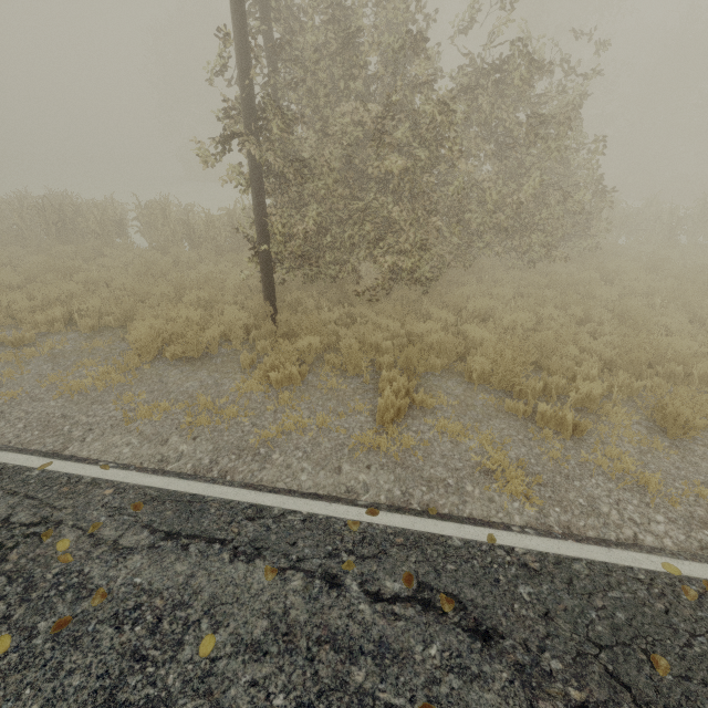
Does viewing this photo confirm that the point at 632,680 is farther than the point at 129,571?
No

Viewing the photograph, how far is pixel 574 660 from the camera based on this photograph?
2721 millimetres

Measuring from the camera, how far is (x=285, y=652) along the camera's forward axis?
2.76 metres

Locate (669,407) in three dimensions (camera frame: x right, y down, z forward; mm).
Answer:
(4363, 741, 4891)

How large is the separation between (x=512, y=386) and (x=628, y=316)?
15.2 feet

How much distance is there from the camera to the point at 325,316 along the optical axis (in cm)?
805

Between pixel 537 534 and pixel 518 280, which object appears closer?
pixel 537 534

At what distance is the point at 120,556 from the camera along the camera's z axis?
134 inches

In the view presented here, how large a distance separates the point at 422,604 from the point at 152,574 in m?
2.46

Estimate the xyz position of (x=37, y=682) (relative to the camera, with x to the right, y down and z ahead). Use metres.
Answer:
(-2.32, 2.40, 2.59)

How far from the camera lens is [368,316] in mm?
8180

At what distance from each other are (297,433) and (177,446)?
5.36 ft

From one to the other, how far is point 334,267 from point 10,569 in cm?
748

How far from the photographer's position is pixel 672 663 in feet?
8.91

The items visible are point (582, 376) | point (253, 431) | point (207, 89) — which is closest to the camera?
point (253, 431)

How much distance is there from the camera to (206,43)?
1351 inches

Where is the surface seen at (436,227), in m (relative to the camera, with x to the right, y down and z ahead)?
(1.61, -2.48, 6.92)

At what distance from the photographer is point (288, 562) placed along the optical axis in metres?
3.37

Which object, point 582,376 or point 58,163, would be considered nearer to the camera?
point 582,376

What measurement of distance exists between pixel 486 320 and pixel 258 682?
8069mm

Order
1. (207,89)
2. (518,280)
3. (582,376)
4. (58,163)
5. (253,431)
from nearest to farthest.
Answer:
(253,431)
(582,376)
(518,280)
(207,89)
(58,163)

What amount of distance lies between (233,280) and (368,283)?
12.4 ft

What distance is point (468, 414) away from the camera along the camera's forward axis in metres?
5.50
